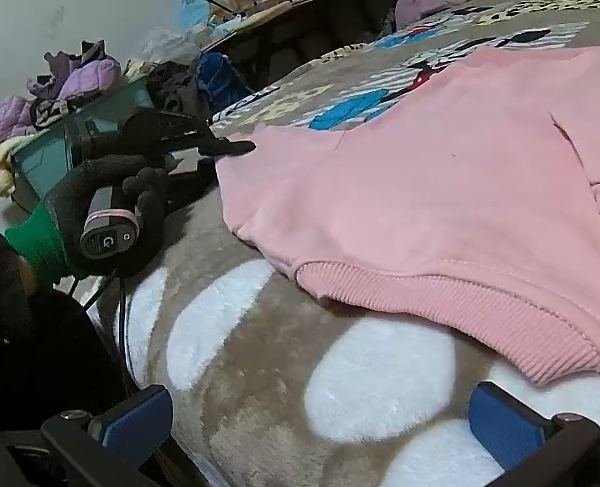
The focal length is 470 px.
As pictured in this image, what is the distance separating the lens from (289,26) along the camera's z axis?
6.787 feet

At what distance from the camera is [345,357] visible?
7.10 inches

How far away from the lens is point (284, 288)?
0.237m

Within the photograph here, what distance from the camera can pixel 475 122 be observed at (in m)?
0.291

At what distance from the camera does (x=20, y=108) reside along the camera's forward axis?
117.3 cm

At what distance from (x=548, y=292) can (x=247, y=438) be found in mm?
128

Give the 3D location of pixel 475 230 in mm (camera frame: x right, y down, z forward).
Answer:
(78, -7, 197)

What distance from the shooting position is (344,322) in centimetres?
19.7

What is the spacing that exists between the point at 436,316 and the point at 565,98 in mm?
188

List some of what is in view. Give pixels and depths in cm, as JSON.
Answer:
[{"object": "brown blanket", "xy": [263, 391], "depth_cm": 18.9}, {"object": "cluttered low table", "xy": [315, 2], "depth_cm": 155.2}, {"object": "pink sweatshirt", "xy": [452, 184], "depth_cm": 24.0}]

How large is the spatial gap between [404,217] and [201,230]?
0.183 m

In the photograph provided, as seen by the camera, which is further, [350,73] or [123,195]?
[350,73]

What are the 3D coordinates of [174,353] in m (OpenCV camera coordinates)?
(-0.071, 0.060, 0.250)

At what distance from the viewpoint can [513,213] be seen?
19.4 cm

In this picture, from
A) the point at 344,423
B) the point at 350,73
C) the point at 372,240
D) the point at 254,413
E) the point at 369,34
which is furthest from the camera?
the point at 369,34

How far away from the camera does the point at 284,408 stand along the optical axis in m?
0.176

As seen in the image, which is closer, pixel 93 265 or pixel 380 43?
pixel 93 265

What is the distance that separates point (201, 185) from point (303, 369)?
31.1cm
